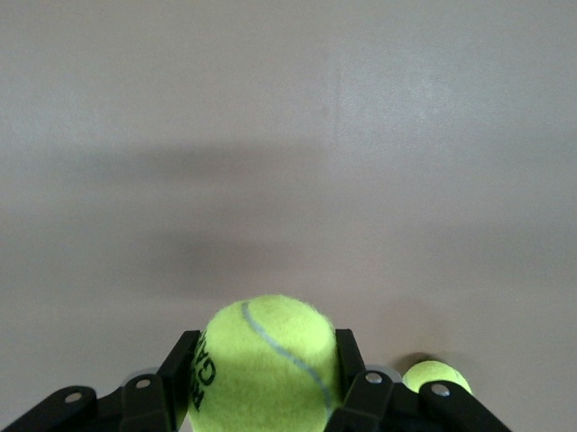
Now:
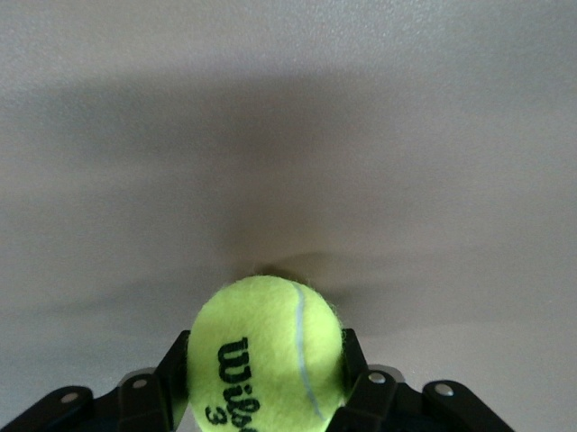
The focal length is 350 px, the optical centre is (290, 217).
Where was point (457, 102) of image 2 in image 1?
[512, 302]
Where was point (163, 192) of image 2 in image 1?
[394, 322]
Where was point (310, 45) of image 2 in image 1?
[464, 279]
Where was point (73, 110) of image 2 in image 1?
[370, 289]
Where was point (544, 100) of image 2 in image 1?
[543, 304]
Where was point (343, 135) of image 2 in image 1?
[469, 308]
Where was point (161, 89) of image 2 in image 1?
[407, 287]
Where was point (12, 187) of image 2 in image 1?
[331, 314]
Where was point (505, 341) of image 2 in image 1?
[526, 401]
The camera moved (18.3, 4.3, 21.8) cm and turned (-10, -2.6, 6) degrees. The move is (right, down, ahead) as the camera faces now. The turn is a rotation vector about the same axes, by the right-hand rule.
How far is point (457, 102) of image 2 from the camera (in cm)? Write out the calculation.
Match in image 1: (512, 302)
Lens distortion: small
With the camera's turn undone = (512, 302) rotated by (10, 2.6, -6) degrees = (535, 217)
Shift in y = 217 − 102 = 115 px
Pixels from centre = 217 − 217 = 0 px
Depth = (focal length × move down − pixels from centre × move ahead) / shift = (350 × 4.3 − 0 × 21.8) / 115 = (1505 − 0) / 115 = 1505 / 115 = 13.1 cm
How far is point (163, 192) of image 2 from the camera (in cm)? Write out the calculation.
Match in image 1: (394, 322)
Lens distortion: small
With the camera's turn undone = (394, 322) rotated by (10, 2.6, -6) degrees = (415, 247)
Shift in x = 415 − 163 = 252 px
Pixels from centre = 415 − 290 = 125 px
Depth = (focal length × move right − pixels from centre × move ahead) / shift = (350 × 18.3 − 125 × 21.8) / 252 = (6405 − 2725) / 252 = 3680 / 252 = 14.6 cm
